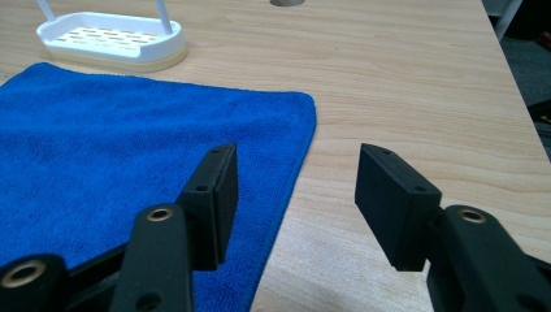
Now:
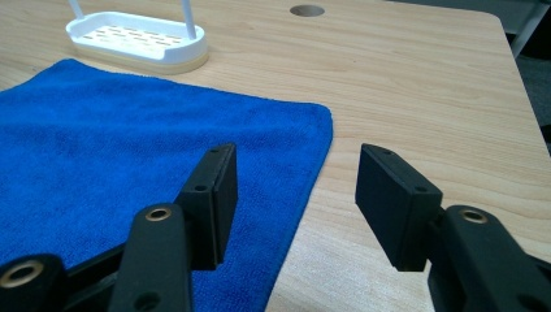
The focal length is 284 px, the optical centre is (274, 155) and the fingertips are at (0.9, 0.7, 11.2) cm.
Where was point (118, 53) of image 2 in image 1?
[94, 54]
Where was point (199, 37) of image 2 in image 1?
[175, 32]
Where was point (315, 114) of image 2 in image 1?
[298, 102]
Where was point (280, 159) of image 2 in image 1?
[263, 149]
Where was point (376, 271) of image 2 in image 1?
[365, 256]
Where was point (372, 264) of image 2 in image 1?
[361, 250]
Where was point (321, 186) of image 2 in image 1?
[306, 174]
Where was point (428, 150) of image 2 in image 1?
[413, 131]
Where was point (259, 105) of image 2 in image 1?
[240, 98]
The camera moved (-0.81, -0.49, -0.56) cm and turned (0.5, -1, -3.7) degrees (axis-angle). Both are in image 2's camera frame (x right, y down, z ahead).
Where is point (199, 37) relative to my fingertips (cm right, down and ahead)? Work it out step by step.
Same point in image 1: (175, 32)
Lens distortion: small
Corrected for the turn = (175, 32) rotated by (-0.5, 1, 3.7) degrees = (189, 30)
Parallax in x = 189 - 199 = -10 px
Pixels from centre = 189 - 274 = -85 px
Depth = (focal length · move right - pixels from centre · move ahead) / parallax = (284 · (-0.81) - (-85) · (-0.56)) / (-10) = (-230.04 - 47.6) / (-10) = -277.64 / (-10) = 27.8 cm
Right of the camera ≈ -7.5 cm
Down from the camera ≈ -11.7 cm
Offset = (right, down, depth) - fingertips = (-7.5, -11.7, 27.8) - (0.9, 0.7, 11.2) = (-8.4, -12.4, 16.6) cm
Between the fingers? no
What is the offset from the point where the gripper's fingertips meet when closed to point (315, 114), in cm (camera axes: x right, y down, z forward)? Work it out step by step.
Same point in image 1: (298, 102)
Lens distortion: small
Corrected for the turn = (298, 102) rotated by (-0.5, 1, 3.7) degrees = (306, 106)
Parallax in x = 306 - 315 = -9 px, too small to triangulate
Estimated depth ≈ 22.4 cm
Right of the camera = (x - centre x) · depth / focal length = (315 - 274) · 22.4 / 284 = 3.2 cm
Down from the camera = (y - centre y) · depth / focal length = (114 - 155) · 22.4 / 284 = -3.2 cm
Offset = (right, down, depth) - fingertips = (3.2, -3.2, 22.4) - (0.9, 0.7, 11.2) = (2.3, -3.9, 11.2) cm
Between the fingers? no
